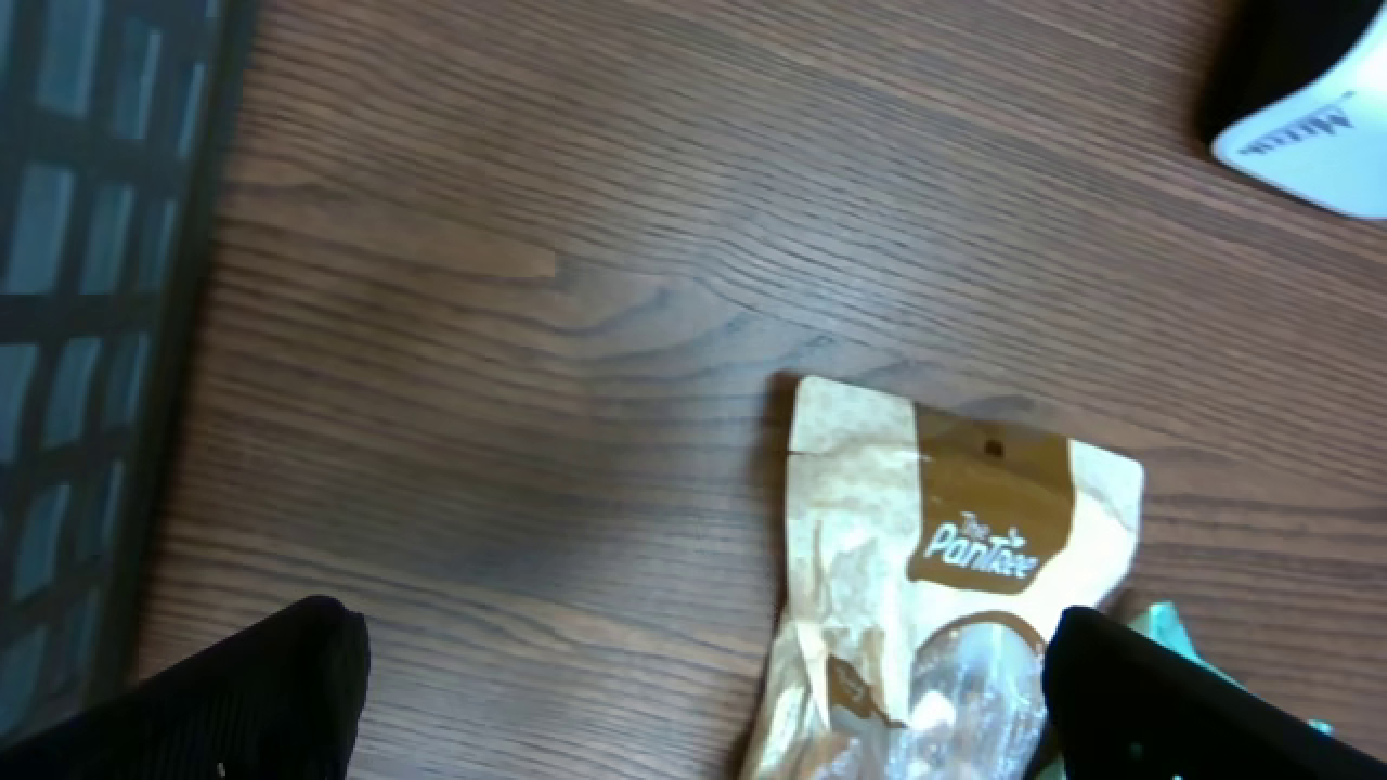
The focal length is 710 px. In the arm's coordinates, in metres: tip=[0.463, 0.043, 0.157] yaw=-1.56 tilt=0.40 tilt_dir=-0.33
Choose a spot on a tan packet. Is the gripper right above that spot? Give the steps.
Tan packet: pixel (961, 518)
Spot straight below the gripper: (631, 446)
Error right in the picture ≈ 0.108 m
Error up in the picture ≈ -0.020 m
Picture right, in the arm's axes = (cos(yaw), sin(yaw)) = (cos(-1.56), sin(-1.56)) = (0.011, -1.000)
Picture up, in the arm's axes = (-sin(yaw), cos(yaw)) = (1.000, 0.011)
Move = error right · picture right + error up · picture up = 0.108 · (0.011, -1.000) + (-0.020) · (1.000, 0.011) = (-0.019, -0.108) m
New position = tip + move = (0.463, 0.043) + (-0.019, -0.108) = (0.444, -0.065) m
Distance to move = √((-0.019)² + (-0.108)²) = 0.110 m
Lined up (within 0.02 m)? 0.110 ≥ 0.02, so no
